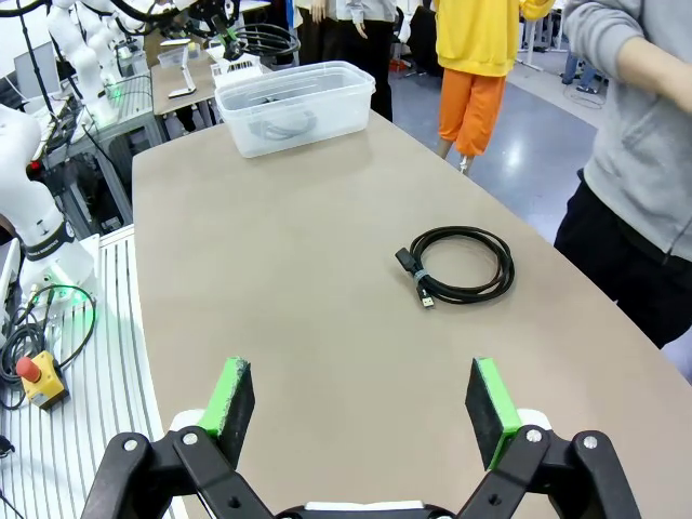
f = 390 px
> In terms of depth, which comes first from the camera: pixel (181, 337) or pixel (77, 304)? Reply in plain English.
The nearer one is pixel (181, 337).
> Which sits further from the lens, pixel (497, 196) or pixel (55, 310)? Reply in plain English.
Pixel (497, 196) lies farther out.
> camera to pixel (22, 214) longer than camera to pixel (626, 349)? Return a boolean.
true
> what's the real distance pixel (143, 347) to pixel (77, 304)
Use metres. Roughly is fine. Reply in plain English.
Around 0.24 metres, point to point.
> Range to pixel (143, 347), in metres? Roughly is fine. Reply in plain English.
Roughly 0.64 metres from the viewpoint.
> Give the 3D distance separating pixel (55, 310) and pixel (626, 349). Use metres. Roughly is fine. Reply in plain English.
~1.05 metres
